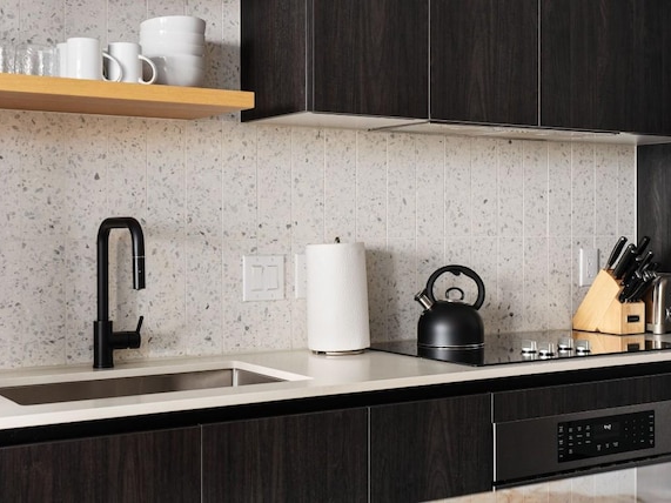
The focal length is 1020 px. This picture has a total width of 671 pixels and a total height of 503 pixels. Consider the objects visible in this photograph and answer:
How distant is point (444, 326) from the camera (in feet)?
9.76

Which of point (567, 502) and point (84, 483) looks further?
point (84, 483)

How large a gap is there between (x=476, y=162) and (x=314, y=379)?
124 centimetres

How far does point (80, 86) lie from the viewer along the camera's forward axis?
236cm

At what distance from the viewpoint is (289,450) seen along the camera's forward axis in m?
2.31

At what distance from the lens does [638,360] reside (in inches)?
116

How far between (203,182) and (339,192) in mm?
452

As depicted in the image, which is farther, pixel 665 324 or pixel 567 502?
pixel 665 324

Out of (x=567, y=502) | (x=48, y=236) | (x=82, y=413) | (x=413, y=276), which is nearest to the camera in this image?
(x=567, y=502)

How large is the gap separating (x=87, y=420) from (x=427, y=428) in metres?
0.89

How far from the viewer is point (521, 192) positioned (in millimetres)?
3521

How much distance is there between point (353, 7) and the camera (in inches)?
109

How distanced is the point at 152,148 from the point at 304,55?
0.49 meters

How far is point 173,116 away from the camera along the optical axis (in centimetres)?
280

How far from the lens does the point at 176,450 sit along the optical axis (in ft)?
7.09

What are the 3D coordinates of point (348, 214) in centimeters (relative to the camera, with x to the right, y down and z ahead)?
(4, -11, 315)

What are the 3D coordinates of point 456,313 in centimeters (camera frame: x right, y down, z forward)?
(35, 18, 298)

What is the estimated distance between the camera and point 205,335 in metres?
2.89

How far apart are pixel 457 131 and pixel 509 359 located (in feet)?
2.50

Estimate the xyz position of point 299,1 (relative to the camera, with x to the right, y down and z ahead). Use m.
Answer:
(-0.10, -0.67, 2.72)

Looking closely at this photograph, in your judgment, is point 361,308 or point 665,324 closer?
point 361,308

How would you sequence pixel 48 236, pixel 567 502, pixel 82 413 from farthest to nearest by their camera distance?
1. pixel 48 236
2. pixel 82 413
3. pixel 567 502

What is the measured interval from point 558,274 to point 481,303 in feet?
2.22
